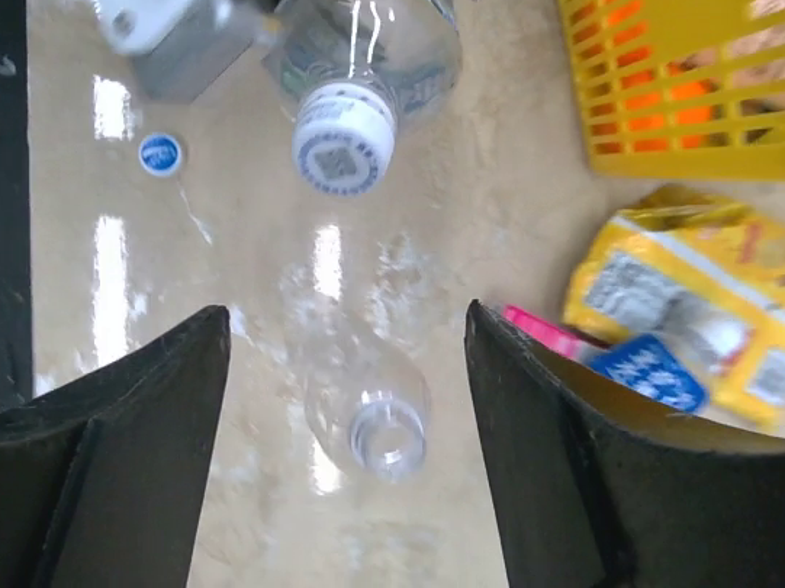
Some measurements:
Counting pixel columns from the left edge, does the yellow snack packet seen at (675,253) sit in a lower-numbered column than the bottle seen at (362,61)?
No
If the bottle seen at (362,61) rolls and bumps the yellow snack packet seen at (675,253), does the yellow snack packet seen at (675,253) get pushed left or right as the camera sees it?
Right
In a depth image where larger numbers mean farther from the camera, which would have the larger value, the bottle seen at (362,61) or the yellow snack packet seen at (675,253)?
The yellow snack packet
